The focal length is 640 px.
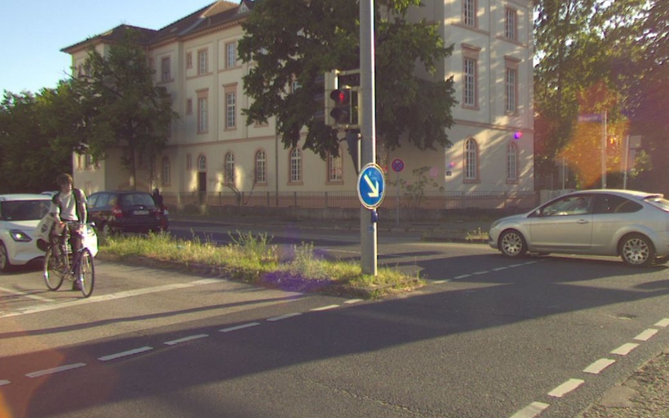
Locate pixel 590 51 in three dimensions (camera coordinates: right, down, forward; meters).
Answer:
(15.30, -9.16, 37.15)

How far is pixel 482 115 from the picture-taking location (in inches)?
1325

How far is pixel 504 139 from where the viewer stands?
3499cm

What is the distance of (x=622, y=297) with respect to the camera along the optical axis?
8.15 metres

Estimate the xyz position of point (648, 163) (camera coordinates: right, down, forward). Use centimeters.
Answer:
(2082, -288, 4104)

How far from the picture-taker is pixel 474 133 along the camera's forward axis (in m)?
33.0

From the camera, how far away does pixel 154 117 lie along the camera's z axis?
46.3 metres

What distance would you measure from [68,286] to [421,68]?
24682mm

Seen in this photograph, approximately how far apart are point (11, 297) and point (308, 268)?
432cm

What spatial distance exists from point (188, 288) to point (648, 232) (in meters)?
8.35

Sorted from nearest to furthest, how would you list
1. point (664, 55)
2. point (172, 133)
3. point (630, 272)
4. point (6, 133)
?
point (630, 272) < point (664, 55) < point (172, 133) < point (6, 133)

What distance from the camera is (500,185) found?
3476 centimetres

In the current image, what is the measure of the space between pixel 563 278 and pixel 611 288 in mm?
1079

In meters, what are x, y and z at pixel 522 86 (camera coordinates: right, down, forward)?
(10.92, -6.93, 36.34)

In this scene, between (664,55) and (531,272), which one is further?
(664,55)

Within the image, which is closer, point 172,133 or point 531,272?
point 531,272

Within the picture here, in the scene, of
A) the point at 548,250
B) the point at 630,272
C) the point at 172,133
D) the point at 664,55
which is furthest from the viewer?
the point at 172,133

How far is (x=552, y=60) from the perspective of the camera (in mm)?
38600

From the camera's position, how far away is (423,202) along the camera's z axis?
32.3 metres

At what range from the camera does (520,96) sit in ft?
119

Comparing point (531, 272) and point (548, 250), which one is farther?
point (548, 250)

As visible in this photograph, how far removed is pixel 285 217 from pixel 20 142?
117ft

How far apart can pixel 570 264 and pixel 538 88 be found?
3432cm
